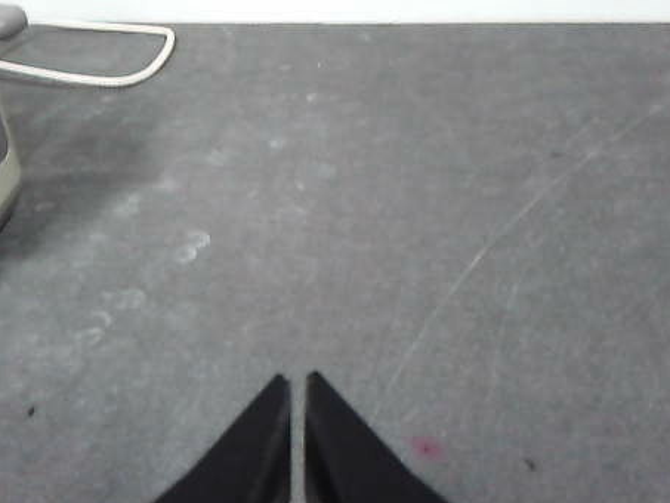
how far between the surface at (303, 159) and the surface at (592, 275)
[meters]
0.197 m

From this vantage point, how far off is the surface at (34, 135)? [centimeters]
47.8 cm

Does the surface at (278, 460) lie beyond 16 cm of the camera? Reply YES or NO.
NO

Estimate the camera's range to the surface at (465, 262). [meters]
0.356 m

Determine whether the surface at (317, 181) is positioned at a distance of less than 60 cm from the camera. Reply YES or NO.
YES

